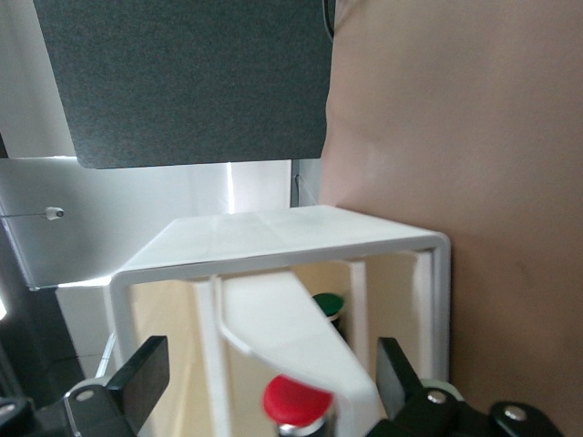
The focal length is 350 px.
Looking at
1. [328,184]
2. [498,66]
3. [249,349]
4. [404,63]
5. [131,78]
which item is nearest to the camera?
[249,349]

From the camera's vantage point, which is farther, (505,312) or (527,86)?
(505,312)

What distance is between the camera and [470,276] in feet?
0.996

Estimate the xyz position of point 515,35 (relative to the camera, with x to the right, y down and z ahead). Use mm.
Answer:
(152, -129, 241)

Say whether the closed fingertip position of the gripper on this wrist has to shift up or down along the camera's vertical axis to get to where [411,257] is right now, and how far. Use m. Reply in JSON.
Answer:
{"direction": "up", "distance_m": 0.029}

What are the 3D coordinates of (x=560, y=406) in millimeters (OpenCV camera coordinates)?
(172, 119, 227)

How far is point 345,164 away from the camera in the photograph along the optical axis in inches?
23.20

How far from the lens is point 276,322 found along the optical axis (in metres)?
0.218

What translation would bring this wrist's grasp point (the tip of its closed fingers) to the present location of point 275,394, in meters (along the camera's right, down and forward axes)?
(-0.001, 0.039, 0.043)

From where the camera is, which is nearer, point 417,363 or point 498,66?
point 498,66

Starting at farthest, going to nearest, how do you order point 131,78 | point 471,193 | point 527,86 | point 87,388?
point 131,78 > point 471,193 > point 527,86 > point 87,388

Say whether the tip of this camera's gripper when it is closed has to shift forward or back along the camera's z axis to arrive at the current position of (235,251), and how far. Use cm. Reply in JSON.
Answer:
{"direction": "forward", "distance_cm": 14.4}

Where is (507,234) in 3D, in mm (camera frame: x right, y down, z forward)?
(158, 9, 259)

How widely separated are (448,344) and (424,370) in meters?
0.035

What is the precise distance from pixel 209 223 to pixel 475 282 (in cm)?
35.0

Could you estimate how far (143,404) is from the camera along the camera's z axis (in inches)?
4.98

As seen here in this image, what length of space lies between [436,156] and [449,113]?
4.2 centimetres

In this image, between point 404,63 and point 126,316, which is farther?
point 404,63

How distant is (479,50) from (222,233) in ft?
1.002

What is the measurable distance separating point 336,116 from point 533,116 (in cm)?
41.2

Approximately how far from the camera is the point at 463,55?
29.3cm

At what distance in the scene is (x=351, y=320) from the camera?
34.7 centimetres

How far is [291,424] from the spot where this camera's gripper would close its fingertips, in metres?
0.057

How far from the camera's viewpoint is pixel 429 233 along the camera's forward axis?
0.320 meters

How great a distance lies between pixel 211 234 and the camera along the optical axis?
41.1 cm

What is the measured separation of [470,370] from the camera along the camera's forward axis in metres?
0.312

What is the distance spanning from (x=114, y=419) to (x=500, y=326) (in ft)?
0.915
